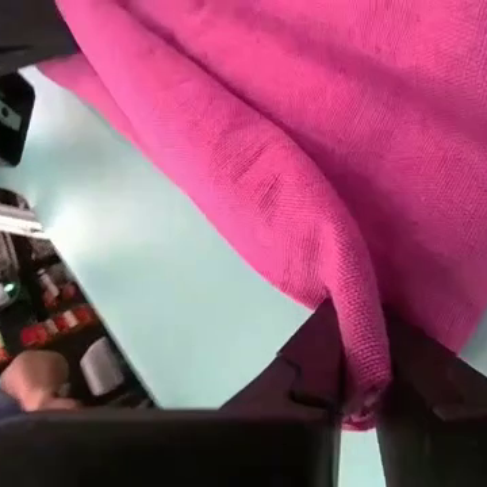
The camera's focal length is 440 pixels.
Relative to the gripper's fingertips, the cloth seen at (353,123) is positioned 0.1 centimeters to the right, 4.5 centimeters up and 2.8 centimeters forward.
